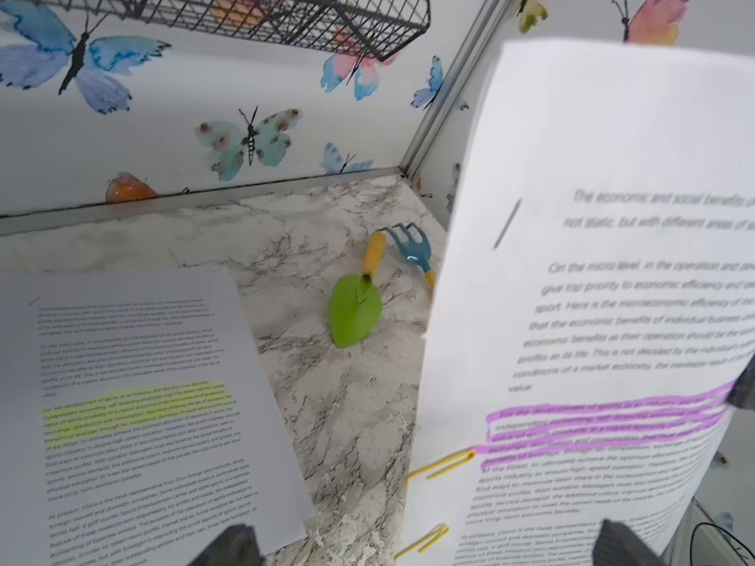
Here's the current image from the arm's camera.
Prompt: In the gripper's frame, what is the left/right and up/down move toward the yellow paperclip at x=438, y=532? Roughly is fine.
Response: In the gripper's own frame, pointing the fingers straight at the yellow paperclip at x=438, y=532 calls for a shift of 1 centimeter right and 7 centimeters down.

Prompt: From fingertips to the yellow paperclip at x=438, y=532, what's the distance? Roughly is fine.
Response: The yellow paperclip at x=438, y=532 lies roughly 9 centimeters from the fingertips.

